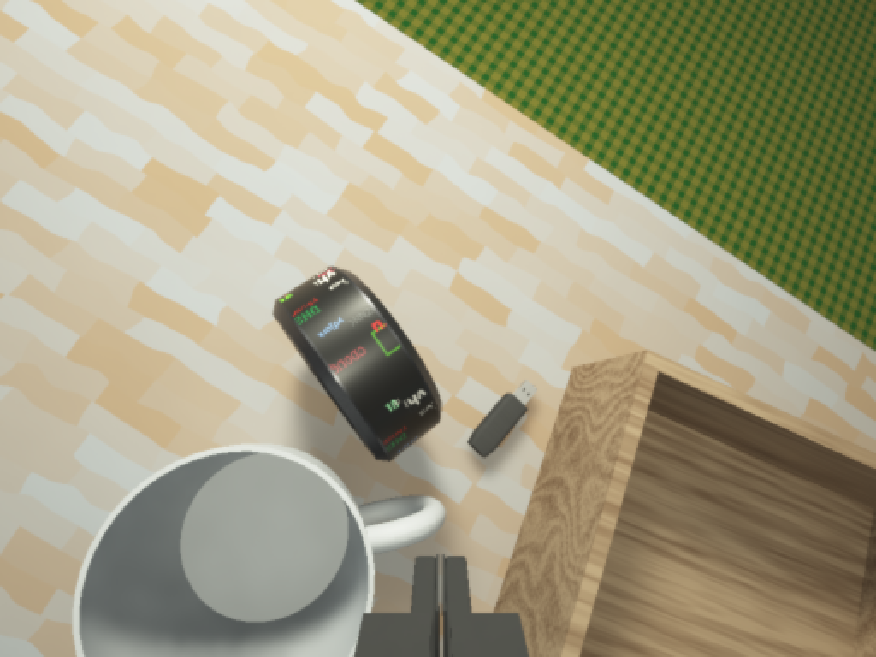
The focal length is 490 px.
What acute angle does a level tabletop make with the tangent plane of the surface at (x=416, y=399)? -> 39 degrees
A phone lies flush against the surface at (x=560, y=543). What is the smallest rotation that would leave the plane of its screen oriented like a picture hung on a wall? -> 0 degrees
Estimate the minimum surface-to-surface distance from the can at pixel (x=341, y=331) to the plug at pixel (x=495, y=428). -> 3 centimeters
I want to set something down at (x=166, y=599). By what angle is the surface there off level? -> 85 degrees
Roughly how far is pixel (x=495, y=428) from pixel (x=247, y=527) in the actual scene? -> 13 centimeters
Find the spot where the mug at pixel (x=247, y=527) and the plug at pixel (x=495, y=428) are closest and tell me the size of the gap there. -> 4 centimeters
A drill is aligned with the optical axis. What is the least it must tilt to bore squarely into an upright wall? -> 74 degrees
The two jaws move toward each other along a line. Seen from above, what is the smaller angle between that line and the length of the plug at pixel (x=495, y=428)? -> 48 degrees
